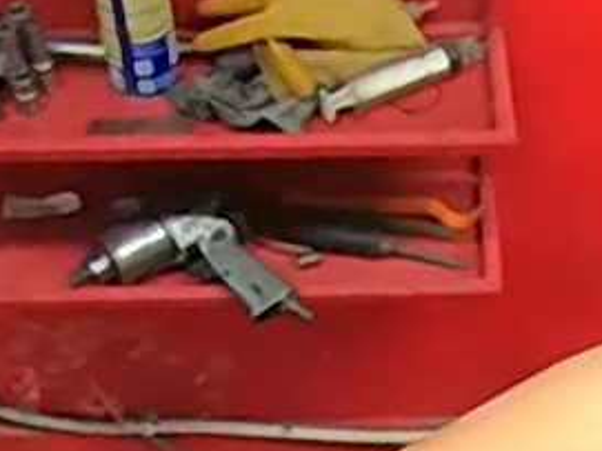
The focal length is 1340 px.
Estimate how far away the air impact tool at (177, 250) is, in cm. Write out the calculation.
Opposite edges: (73, 271), (311, 316)
Real size across the view ≈ 24.1 cm
Apparent size = √((311 − 73)² + (316 − 271)²) = 242 px
Depth = focal length × real size / apparent size = 1340 × 24.1 / 242 = 133.4 cm
